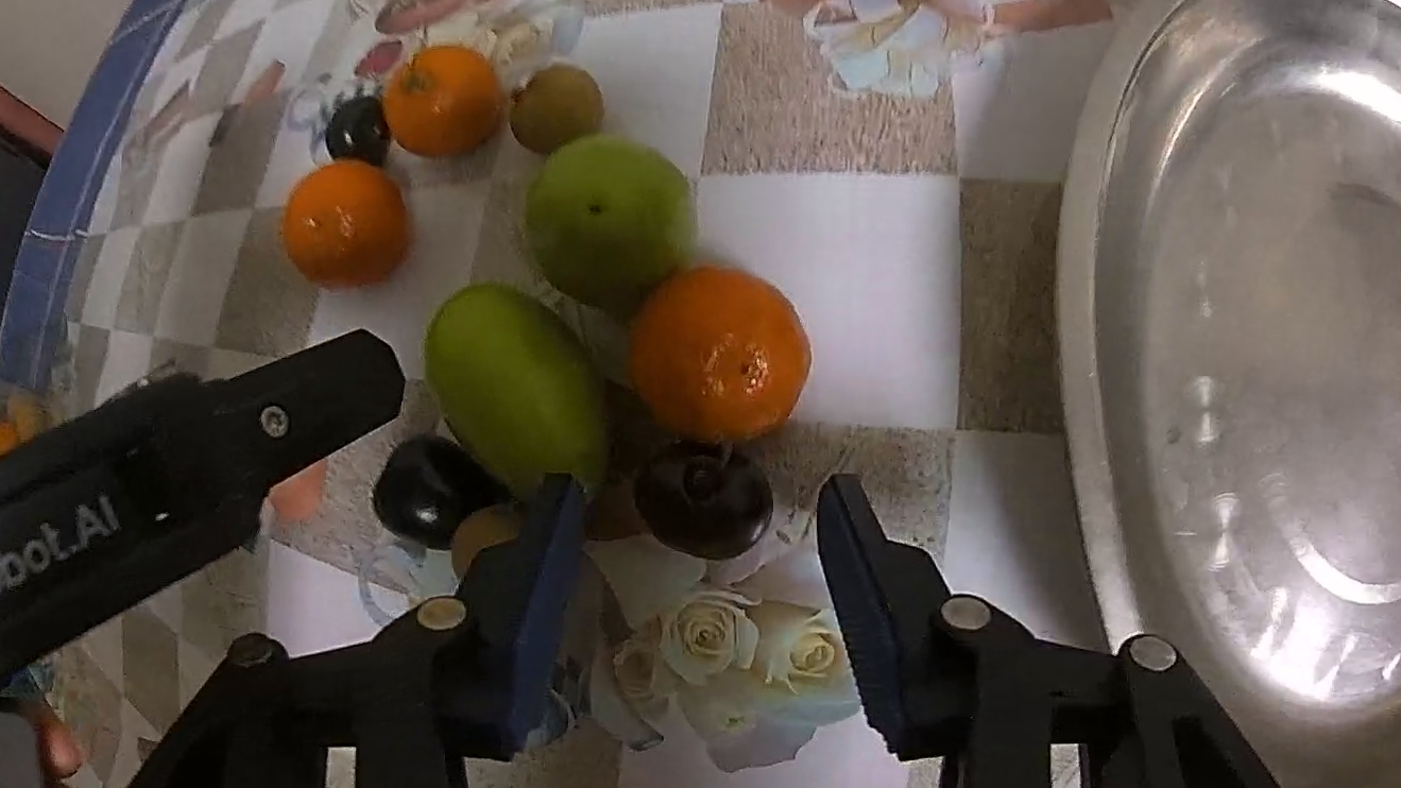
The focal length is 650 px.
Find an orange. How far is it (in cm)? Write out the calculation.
Position in the image: (718, 358)
Endpoints: (629, 343), (808, 366)
Size in the image = √((808 − 629)² + (366 − 343)²) = 180 px
Actual size ≈ 3.6 cm
Depth = focal length × actual size ÷ size in the image = 650 × 3.6 ÷ 180 = 13.0 cm
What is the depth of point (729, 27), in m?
0.18
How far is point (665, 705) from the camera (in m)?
0.13
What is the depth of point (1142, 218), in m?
0.12
